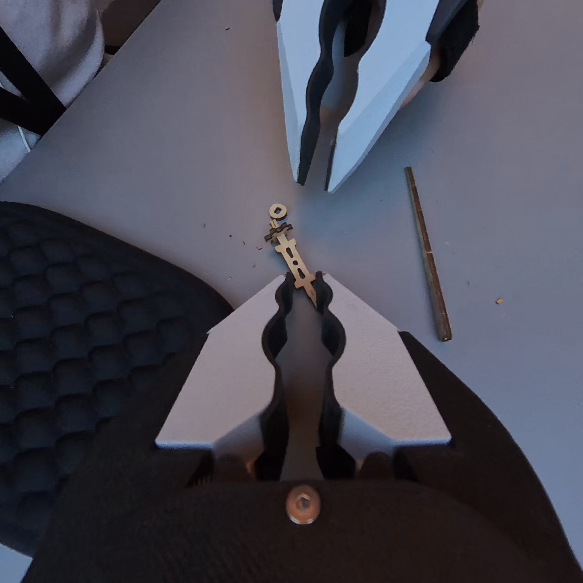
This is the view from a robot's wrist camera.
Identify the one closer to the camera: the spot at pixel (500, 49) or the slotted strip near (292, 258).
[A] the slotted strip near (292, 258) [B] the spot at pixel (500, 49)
A
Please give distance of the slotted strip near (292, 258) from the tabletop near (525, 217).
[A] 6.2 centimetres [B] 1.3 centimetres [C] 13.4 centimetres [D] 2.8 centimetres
C
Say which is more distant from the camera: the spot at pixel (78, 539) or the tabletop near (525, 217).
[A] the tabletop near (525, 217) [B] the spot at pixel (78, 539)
A
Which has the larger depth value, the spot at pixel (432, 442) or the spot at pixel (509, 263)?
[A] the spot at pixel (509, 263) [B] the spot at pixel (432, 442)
A
